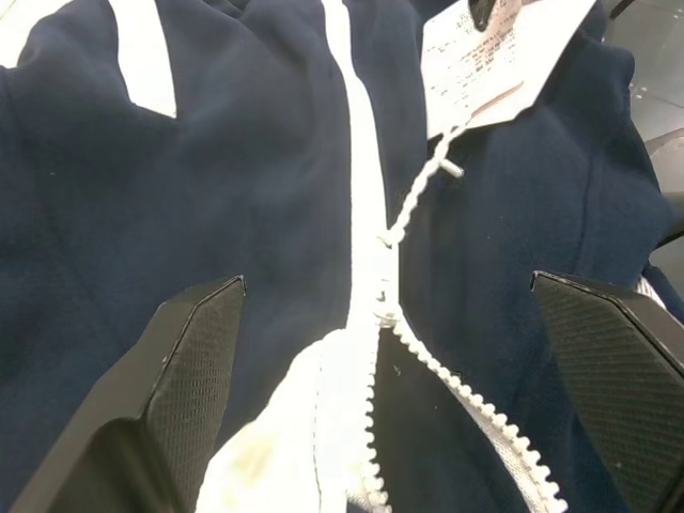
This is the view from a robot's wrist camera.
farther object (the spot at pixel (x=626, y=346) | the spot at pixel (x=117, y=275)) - The spot at pixel (x=117, y=275)
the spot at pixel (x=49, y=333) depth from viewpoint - 12.7 cm
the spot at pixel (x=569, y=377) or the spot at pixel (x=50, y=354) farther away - The spot at pixel (x=50, y=354)
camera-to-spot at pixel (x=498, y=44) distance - 18.1 cm
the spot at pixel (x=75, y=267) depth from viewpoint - 13.6 cm
